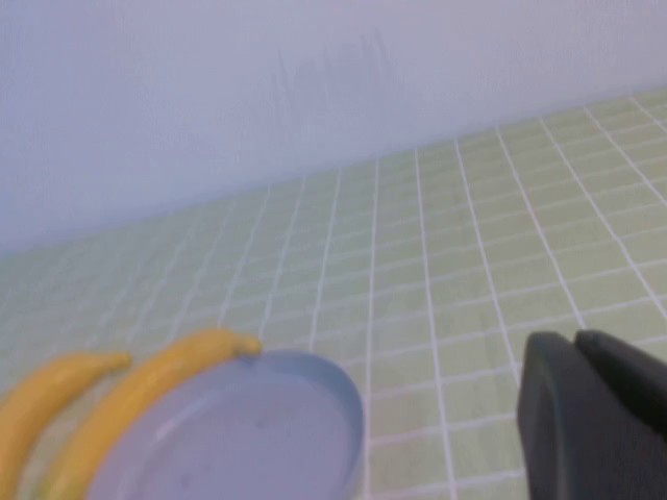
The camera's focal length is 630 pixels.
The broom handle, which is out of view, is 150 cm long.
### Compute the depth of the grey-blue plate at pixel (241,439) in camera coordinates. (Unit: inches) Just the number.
17.3

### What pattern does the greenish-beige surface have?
It has a grid of pale lines that divides it into tile-like rectangles.

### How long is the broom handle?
150 cm

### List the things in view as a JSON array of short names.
["plate", "banana", "banana", "tiled surface", "wall", "dark gripper part"]

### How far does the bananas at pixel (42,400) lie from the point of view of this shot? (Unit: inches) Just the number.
20.0

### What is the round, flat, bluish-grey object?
A plate

